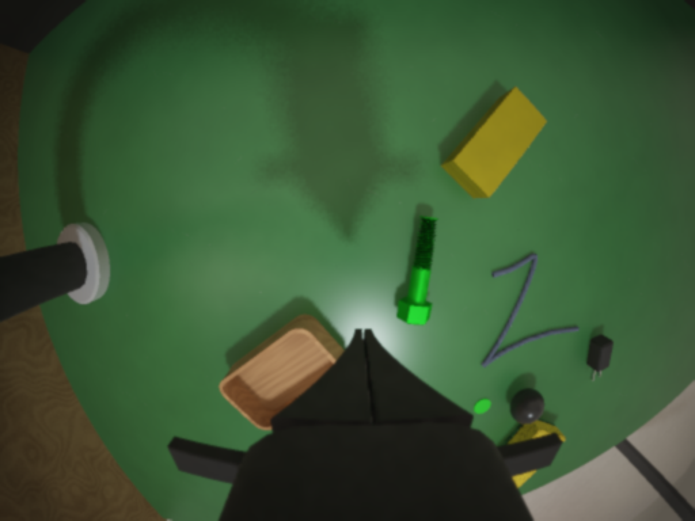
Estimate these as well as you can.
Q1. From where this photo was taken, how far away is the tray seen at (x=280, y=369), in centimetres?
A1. Its depth is about 25.5 centimetres.

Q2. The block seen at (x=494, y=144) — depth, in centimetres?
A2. The depth is 19.1 centimetres.

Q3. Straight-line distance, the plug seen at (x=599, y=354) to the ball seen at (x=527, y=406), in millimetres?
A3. Looks like 111 millimetres.

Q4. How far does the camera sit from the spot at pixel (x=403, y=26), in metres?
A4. I'd estimate 0.202 metres.

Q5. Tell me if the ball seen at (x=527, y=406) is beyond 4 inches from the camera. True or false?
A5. true

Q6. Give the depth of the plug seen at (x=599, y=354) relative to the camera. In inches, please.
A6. It's roughly 9.2 inches from the lens.

